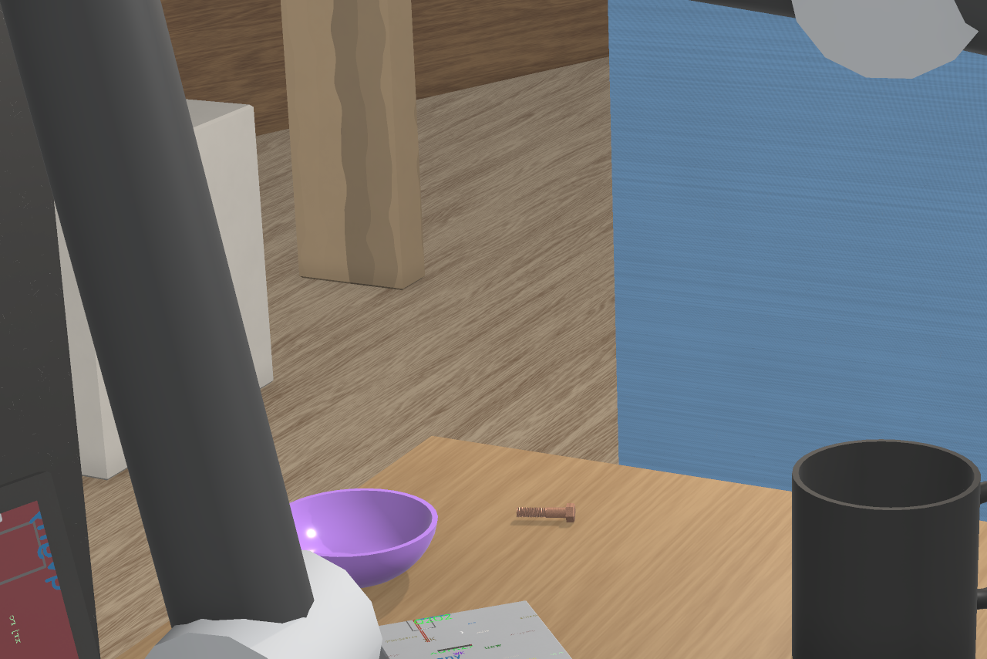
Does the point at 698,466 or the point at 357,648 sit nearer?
the point at 357,648

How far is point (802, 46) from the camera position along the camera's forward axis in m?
1.585

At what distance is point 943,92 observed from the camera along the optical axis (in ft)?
5.083

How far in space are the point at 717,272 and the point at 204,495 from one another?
2.647ft

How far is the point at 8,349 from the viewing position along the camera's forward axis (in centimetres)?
153.2

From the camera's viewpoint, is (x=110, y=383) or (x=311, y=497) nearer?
(x=110, y=383)

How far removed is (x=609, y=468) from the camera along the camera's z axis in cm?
139.7

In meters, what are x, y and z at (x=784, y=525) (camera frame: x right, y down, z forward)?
(0.160, 0.108, 1.308)

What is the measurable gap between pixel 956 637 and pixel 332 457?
2135mm

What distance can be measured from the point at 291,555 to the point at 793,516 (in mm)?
293

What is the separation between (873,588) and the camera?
1097mm

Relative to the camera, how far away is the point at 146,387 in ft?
2.957

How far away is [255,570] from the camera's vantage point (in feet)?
3.032

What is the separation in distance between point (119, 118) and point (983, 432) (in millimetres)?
885

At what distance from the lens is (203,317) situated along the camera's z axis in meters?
0.900

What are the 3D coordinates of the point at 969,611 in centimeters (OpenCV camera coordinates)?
(22.5, 13.3, 112.1)

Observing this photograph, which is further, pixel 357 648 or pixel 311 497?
pixel 311 497
